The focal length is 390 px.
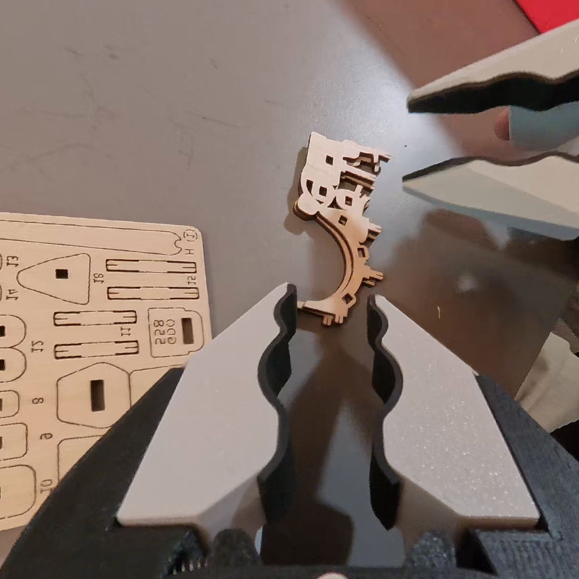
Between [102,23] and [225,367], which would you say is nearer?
[225,367]

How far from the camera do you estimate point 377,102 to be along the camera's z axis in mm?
205

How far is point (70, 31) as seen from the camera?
0.559ft

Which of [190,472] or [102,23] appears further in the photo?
[102,23]

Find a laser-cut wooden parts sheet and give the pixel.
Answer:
(25,347)

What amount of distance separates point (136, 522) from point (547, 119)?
0.194 m

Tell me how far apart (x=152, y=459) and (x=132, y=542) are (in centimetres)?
1.6

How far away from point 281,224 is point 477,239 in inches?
4.03

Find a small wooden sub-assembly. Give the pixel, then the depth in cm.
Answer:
(339, 216), 16.9 cm

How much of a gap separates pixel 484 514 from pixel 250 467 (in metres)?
0.041

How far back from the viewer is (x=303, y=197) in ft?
0.549

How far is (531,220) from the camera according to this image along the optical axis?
5.03 inches

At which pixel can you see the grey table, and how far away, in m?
(76, 45), 0.169 m

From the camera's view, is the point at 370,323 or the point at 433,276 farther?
the point at 433,276

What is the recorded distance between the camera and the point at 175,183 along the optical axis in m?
0.160

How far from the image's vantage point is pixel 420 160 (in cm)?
20.0

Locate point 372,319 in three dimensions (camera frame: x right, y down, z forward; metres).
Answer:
(0.028, 0.010, 0.123)

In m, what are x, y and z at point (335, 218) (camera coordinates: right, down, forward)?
(0.021, -0.029, 0.168)

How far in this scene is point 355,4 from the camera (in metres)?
0.223

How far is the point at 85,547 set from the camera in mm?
59
